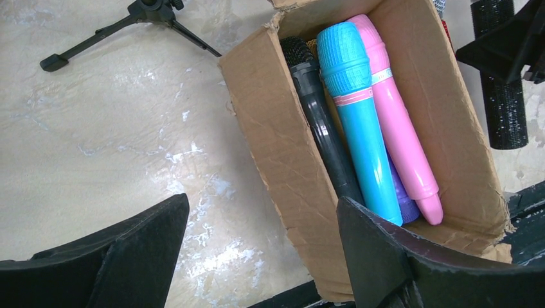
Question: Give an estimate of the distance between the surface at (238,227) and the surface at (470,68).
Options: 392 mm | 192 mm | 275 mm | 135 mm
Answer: 392 mm

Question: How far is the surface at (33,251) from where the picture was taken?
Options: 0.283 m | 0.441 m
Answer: 0.283 m

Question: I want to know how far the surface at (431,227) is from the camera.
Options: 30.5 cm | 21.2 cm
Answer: 30.5 cm

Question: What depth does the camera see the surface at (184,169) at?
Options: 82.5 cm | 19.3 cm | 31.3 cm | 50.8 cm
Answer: 31.3 cm

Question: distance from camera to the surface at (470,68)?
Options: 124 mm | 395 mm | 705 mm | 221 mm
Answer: 395 mm

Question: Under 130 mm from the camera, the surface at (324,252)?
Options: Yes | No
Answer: No

